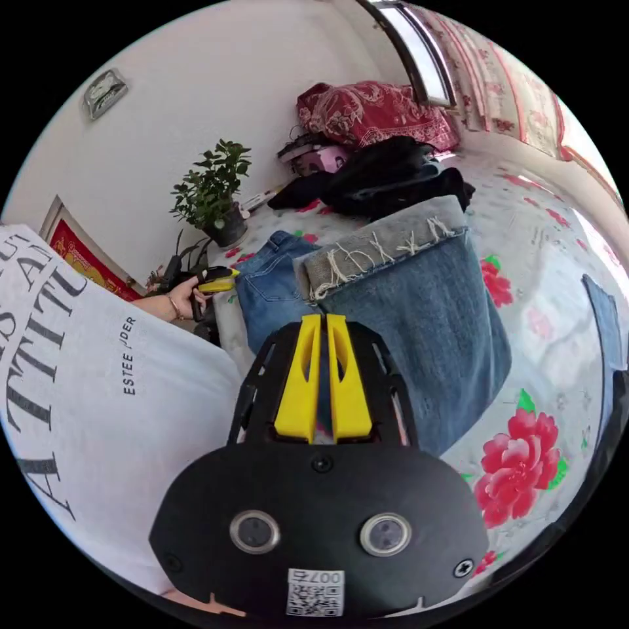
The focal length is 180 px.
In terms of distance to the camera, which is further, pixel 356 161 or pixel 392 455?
pixel 356 161

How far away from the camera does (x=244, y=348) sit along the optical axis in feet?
1.364

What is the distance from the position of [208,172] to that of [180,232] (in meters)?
0.546

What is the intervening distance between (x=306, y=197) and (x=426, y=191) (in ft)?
1.895

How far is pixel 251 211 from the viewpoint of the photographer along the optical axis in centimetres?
105.1

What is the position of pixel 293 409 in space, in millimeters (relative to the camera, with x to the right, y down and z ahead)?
(-8, 33, 66)

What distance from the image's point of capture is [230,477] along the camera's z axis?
0.128 feet

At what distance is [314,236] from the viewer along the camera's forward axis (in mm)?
589

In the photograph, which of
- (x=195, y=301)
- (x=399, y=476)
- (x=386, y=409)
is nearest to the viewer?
(x=399, y=476)

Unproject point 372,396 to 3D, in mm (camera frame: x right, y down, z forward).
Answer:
(23, 30, 69)

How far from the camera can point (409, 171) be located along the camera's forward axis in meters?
0.333

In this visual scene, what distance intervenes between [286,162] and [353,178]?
82.0 centimetres

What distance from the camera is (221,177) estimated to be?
58.2 centimetres

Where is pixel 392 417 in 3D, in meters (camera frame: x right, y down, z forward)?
(0.029, 0.036, 0.061)

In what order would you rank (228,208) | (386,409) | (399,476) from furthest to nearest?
(228,208) > (386,409) > (399,476)

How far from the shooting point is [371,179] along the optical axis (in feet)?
1.363

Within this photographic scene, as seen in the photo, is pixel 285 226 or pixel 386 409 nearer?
pixel 386 409

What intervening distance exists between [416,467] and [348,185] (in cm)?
63.9

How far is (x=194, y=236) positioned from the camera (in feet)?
3.290

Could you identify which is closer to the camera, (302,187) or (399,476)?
(399,476)

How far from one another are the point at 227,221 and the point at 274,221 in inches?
8.95

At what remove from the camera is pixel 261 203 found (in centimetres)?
104.4

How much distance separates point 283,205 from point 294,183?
0.133 metres
